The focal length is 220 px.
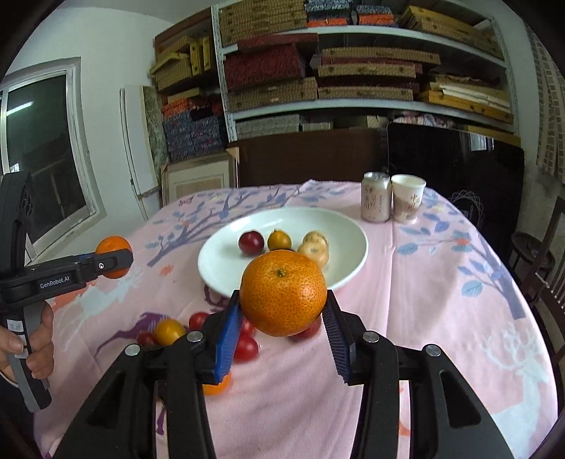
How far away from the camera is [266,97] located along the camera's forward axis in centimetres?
102.9

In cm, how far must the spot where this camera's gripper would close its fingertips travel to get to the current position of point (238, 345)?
9.9

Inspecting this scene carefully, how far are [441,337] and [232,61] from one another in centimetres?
139.8

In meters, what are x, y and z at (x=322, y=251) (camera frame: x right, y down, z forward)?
(0.051, 0.014, 0.287)

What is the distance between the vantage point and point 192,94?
124.5 cm

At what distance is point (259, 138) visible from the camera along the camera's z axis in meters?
1.169

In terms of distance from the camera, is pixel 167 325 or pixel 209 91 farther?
pixel 209 91

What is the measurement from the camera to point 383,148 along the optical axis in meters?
0.994

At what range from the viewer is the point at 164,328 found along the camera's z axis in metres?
0.202

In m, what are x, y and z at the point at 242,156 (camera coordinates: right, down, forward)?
(-0.252, -0.512, 1.233)

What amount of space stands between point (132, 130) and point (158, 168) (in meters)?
0.380

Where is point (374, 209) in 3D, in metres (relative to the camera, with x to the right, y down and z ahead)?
(0.177, -0.062, 0.397)

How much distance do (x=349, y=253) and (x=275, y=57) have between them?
111.0 centimetres

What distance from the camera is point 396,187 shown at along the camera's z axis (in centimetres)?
36.4

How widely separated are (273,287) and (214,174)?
1.324 m

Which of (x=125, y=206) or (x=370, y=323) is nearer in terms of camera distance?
(x=370, y=323)

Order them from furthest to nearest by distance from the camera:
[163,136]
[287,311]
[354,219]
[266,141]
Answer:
[163,136], [266,141], [354,219], [287,311]

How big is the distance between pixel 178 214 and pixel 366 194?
0.516 meters

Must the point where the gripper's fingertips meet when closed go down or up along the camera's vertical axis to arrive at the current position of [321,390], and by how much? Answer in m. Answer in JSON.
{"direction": "down", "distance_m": 0.097}

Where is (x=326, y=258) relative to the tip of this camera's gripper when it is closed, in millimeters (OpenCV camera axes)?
(55, -13, 156)

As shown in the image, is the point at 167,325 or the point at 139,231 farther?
the point at 139,231

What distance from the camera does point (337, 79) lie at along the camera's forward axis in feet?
2.997

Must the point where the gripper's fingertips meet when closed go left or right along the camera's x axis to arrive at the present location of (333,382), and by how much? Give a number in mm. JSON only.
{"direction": "right", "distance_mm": 44}

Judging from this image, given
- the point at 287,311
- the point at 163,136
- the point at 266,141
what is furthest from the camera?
the point at 163,136

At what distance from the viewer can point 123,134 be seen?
1.035 meters

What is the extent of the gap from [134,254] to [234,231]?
10.10 inches

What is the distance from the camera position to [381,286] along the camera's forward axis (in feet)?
0.851
